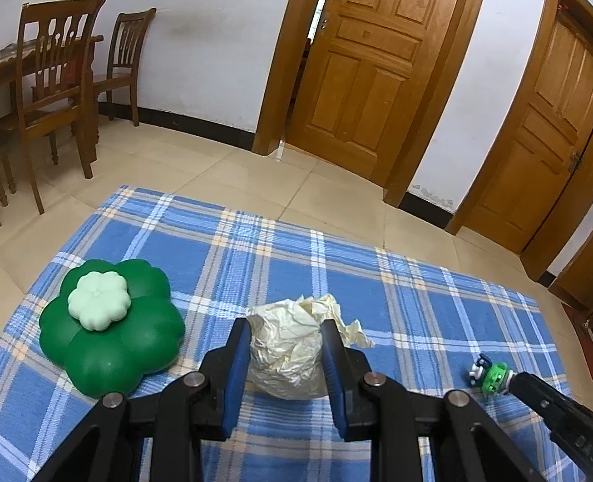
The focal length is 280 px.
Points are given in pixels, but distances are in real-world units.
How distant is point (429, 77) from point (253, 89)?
1046 millimetres

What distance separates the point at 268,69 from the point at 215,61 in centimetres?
35.8

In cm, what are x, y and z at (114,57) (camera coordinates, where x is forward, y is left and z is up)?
(142.4, 134.8, 141.8)

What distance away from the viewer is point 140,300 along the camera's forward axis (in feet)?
0.447

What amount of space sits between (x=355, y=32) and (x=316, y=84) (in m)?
0.460

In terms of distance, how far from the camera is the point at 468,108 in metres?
1.171

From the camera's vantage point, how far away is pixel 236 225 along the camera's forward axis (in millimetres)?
250

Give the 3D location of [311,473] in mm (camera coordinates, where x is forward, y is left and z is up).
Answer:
(109, -9, -122)

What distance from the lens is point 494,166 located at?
1.308 metres

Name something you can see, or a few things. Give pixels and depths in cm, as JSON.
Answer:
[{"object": "crumpled cream paper ball", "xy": [288, 359], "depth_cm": 9.4}, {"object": "green clover-shaped container", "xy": [111, 336], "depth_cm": 11.5}, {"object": "blue plaid cloth", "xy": [292, 250], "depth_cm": 24.2}]

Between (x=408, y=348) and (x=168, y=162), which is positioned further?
(x=168, y=162)

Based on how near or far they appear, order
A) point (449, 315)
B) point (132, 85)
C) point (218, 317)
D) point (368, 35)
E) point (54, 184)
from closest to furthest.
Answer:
point (218, 317), point (449, 315), point (54, 184), point (368, 35), point (132, 85)

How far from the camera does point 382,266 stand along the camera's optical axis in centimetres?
25.7

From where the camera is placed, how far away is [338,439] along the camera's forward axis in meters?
0.128

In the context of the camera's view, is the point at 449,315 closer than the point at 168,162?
Yes

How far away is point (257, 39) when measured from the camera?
129.1 cm

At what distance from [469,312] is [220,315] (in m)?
0.238

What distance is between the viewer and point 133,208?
0.760 ft
